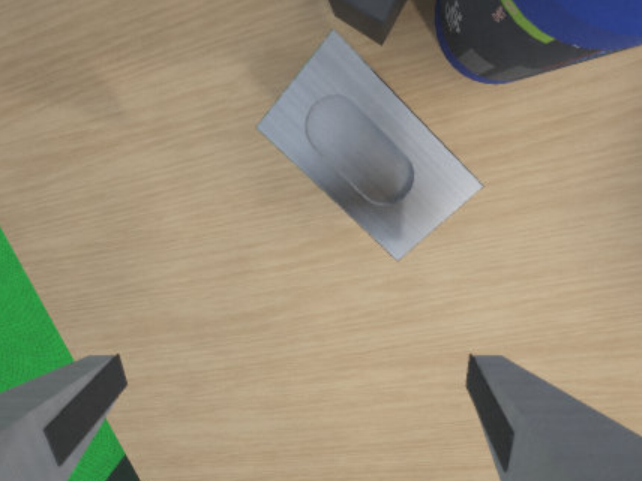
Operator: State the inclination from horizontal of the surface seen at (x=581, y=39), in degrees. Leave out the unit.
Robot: 90
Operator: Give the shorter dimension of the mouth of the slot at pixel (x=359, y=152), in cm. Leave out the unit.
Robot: 1.9
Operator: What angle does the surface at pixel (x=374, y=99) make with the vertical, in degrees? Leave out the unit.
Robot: 90
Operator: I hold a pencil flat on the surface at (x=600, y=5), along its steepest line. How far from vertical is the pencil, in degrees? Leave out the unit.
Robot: 34
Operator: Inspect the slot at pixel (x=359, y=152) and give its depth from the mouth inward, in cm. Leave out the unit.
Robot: 0.3
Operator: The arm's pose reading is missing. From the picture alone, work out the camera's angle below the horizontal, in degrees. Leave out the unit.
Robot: 69
